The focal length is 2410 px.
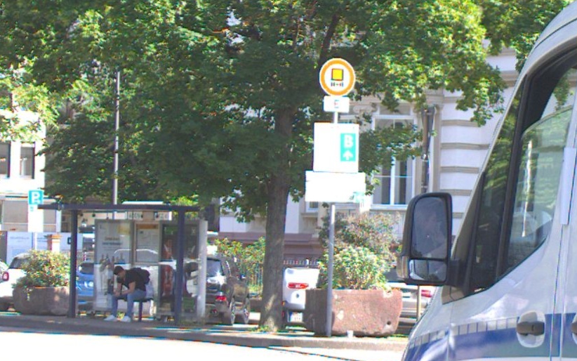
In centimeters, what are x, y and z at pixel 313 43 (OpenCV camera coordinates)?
(44, -241, 4271)

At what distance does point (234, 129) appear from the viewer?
4230 cm

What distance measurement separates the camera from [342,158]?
3792 centimetres

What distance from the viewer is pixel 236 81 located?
40.7m

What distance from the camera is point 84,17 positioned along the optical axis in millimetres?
39082

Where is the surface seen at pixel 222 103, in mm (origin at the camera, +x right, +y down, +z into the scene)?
(-1183, -1380, 43504)

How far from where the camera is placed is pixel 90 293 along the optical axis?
166ft

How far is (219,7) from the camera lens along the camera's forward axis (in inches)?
1612

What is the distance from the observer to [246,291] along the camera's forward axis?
55670 millimetres

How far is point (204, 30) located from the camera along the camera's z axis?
4064 centimetres

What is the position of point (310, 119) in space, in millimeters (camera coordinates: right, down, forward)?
(394, -1079, 43067)

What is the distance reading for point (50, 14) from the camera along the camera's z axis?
43.5 m
